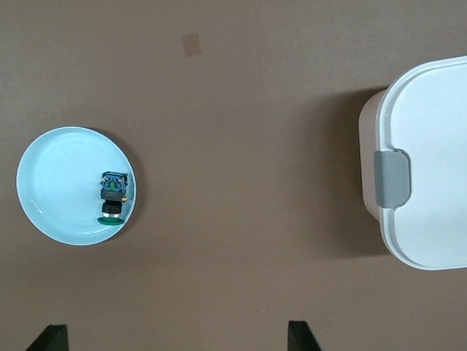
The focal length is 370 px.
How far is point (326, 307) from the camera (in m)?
0.61
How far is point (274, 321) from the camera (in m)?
0.62
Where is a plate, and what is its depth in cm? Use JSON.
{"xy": [61, 169], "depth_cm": 58.2}
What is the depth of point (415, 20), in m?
0.52
